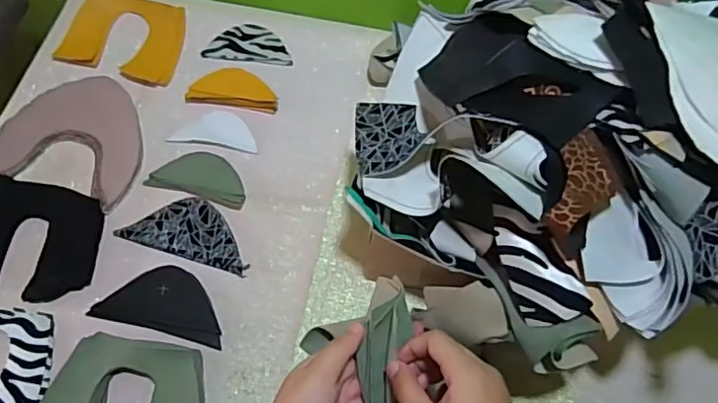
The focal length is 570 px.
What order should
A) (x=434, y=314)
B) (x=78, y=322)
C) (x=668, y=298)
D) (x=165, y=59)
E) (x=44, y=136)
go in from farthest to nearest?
1. (x=165, y=59)
2. (x=44, y=136)
3. (x=78, y=322)
4. (x=434, y=314)
5. (x=668, y=298)

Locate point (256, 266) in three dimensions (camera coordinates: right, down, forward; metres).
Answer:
(-0.112, 0.072, 0.614)

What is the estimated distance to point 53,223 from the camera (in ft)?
2.045

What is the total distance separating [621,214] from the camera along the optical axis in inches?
18.48

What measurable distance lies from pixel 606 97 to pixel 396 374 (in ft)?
0.878

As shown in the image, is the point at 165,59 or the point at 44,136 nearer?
the point at 44,136

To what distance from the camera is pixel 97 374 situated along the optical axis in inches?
21.32

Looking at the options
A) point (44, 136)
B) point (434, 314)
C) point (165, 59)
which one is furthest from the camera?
point (165, 59)

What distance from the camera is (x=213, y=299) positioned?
0.591 m

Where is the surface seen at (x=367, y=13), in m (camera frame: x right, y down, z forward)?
(0.008, -0.234, 0.757)

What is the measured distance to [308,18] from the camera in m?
0.778

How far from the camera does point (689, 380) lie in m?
0.555

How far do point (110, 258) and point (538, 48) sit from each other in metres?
0.476

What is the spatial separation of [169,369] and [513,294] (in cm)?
33.2

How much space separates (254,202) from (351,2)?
289 mm

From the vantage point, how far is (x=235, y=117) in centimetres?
70.3

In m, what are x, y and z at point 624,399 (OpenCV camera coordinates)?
(0.256, 0.193, 0.549)

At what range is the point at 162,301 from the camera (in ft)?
1.933

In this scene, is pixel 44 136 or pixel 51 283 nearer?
pixel 51 283

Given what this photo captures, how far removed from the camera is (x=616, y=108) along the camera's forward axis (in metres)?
0.470

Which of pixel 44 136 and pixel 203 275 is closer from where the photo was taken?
pixel 203 275

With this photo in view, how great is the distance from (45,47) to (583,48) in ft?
2.079

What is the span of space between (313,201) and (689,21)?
384 mm
